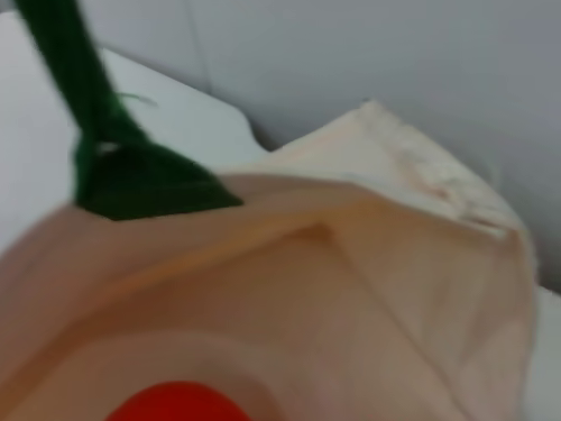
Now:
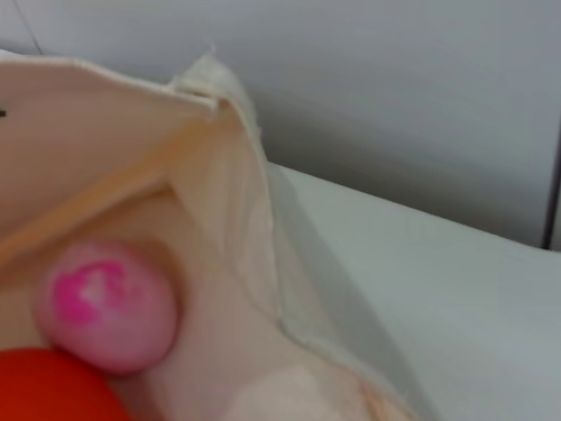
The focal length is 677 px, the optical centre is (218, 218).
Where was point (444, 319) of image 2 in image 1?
out of view
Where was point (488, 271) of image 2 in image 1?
out of view
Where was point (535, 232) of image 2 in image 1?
out of view
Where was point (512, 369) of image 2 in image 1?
out of view
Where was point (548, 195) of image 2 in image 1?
out of view
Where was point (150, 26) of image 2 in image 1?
[340, 84]
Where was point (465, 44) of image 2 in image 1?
out of view
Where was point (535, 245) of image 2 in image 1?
out of view
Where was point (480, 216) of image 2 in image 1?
out of view
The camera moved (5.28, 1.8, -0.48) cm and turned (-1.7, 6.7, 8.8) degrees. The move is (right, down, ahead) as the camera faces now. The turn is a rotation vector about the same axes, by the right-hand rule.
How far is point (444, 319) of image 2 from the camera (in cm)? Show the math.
Match in image 1: out of view, so can't triangulate
Depth by eye ≈ 29.6 cm
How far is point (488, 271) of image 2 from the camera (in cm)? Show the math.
Match in image 1: out of view, so can't triangulate
Depth by eye ≈ 30.6 cm
